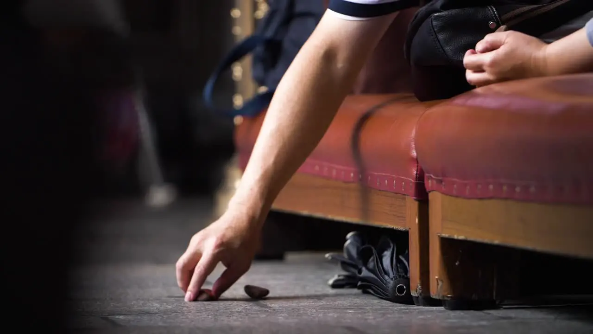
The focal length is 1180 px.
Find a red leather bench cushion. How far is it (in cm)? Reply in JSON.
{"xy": [374, 144], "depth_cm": 250.0}
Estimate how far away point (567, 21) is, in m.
2.265
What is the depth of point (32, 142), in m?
1.429
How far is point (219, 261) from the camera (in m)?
2.418
